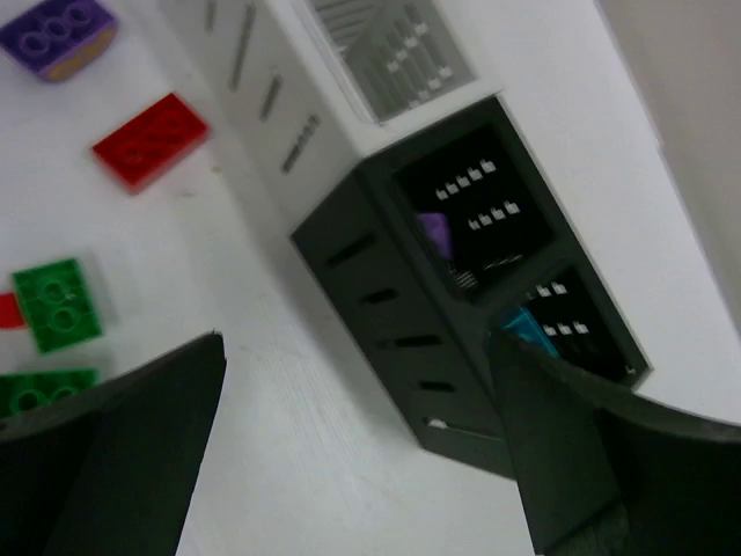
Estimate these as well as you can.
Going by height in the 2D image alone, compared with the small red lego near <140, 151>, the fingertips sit lower.
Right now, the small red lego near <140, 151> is 210 mm from the gripper tips.
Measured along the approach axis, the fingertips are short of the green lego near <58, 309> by 65 mm.
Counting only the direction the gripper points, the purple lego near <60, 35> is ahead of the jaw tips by 208 mm.
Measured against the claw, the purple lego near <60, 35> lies left.
